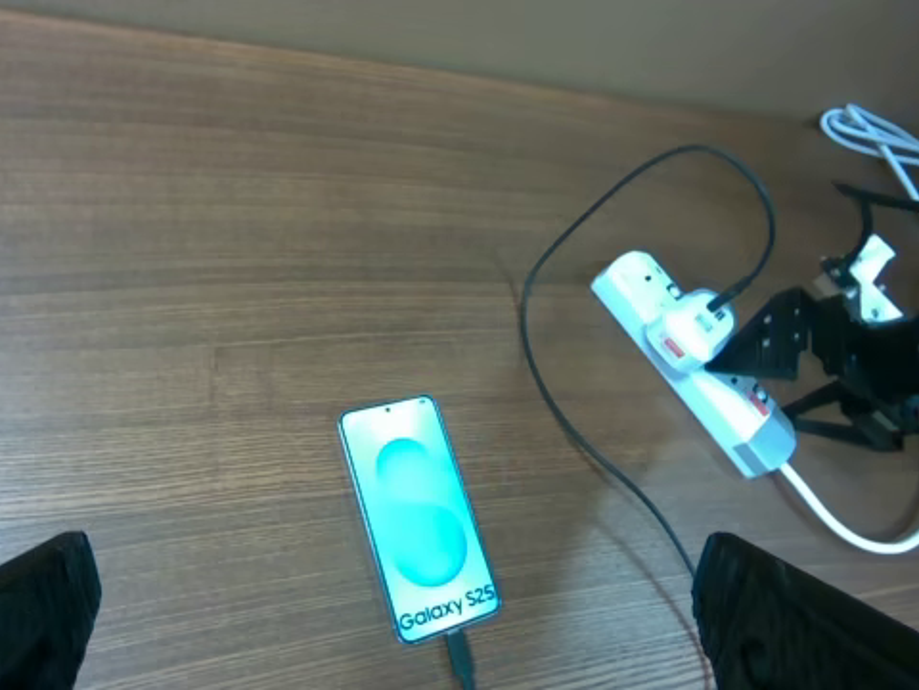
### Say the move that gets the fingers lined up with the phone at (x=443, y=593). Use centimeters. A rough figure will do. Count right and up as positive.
(+2, -23)

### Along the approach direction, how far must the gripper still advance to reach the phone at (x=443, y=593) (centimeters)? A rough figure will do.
20

